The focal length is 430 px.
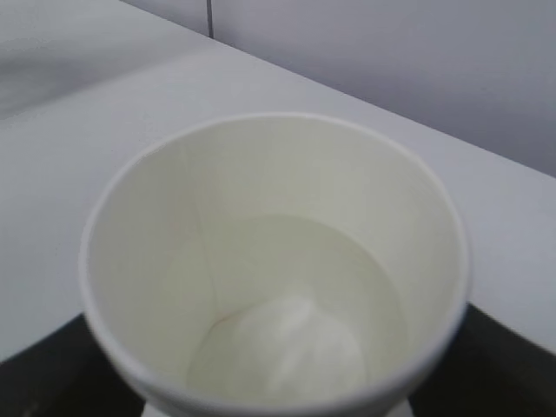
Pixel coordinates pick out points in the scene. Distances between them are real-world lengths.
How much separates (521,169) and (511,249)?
7.0 centimetres

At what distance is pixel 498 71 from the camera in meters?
0.265

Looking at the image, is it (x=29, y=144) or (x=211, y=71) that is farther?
(x=211, y=71)

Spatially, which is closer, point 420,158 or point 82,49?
point 420,158

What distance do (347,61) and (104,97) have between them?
0.187 metres

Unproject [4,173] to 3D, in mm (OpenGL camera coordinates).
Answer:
(-158, 11, -247)

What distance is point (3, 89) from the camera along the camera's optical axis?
1.081 feet

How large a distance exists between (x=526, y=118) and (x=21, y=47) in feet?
1.385

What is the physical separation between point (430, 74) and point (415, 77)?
0.012m

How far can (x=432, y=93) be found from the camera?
0.301m

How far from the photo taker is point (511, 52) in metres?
0.255

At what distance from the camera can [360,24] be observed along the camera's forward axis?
0.314m

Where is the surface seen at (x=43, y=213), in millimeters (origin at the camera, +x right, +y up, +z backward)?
(-121, -10, -220)

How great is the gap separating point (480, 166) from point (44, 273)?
23.3 cm

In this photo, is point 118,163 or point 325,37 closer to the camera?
point 118,163

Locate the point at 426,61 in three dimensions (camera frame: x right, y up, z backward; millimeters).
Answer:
(100, 90, -294)

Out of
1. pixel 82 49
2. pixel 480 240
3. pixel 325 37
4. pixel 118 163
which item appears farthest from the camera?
pixel 82 49

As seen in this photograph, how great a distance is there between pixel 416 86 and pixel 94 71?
25.7cm

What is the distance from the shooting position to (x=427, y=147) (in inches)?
10.41

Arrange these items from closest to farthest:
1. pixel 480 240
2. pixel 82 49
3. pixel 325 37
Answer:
pixel 480 240 → pixel 325 37 → pixel 82 49

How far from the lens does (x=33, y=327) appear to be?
6.62 inches

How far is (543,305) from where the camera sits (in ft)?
0.569

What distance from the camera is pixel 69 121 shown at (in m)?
0.293
